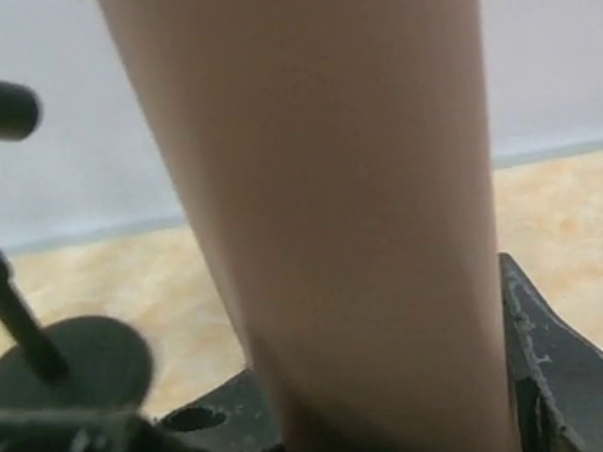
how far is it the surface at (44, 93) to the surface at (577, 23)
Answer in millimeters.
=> 409 millimeters
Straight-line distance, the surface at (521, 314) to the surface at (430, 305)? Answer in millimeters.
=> 46 millimeters
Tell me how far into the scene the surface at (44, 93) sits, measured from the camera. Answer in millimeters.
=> 604 millimeters
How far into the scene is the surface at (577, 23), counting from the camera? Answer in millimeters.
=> 564 millimeters
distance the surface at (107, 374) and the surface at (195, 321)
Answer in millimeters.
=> 68 millimeters
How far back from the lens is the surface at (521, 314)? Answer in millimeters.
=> 106 millimeters
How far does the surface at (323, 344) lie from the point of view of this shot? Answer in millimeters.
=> 67 millimeters
